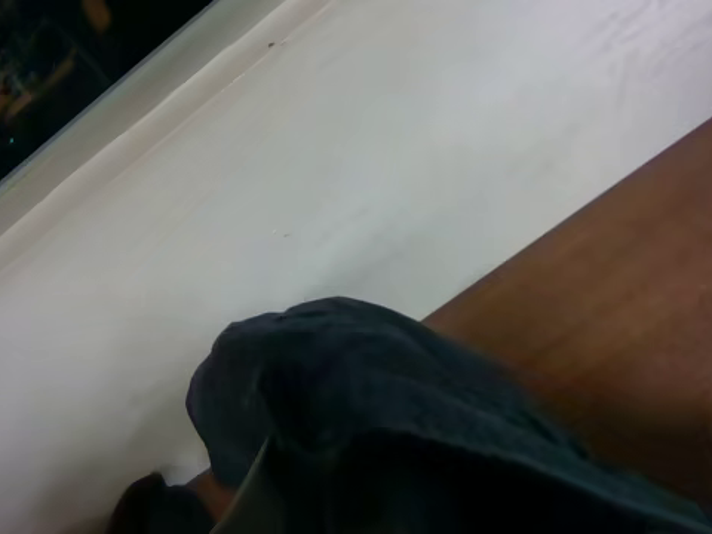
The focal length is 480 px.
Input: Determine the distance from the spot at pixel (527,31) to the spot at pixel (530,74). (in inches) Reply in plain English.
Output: My estimate is 1.5in.
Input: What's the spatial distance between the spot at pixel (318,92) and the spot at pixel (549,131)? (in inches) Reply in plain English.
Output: Roughly 9.5in.
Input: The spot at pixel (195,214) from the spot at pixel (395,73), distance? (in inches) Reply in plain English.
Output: ~7.3in
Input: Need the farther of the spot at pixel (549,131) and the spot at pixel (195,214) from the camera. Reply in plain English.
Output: The spot at pixel (549,131) is further.
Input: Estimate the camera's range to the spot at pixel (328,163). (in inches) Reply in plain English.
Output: About 15.2in from the camera.
